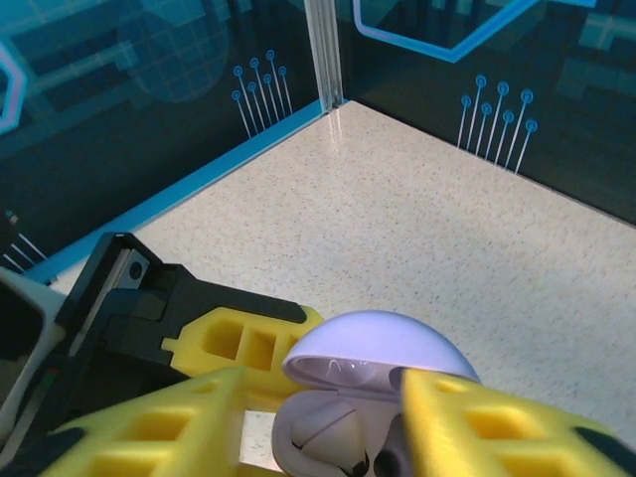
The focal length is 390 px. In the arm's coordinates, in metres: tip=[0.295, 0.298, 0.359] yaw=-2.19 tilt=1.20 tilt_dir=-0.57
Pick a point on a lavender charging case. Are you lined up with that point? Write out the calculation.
Lavender charging case: pixel (372, 354)
Spot straight below the gripper: (325, 386)
Error right in the image ≈ 0.012 m
Error up in the image ≈ 0.002 m
Image right, in the arm's axes = (cos(yaw), sin(yaw)) = (cos(-2.19), sin(-2.19)) = (-0.580, -0.814)
Image up, in the arm's axes = (-sin(yaw), cos(yaw)) = (0.814, -0.580)
Move = error right · image right + error up · image up = 0.012 · (-0.580, -0.814) + 0.002 · (0.814, -0.580) = (-0.005, -0.011) m
Target = tip + move = (0.295, 0.298) + (-0.005, -0.011) = (0.290, 0.287) m
Length of the move = √((-0.005)² + (-0.011)²) = 0.012 m
Lined up (within 0.02 m)? 0.012 < 0.02, so yes
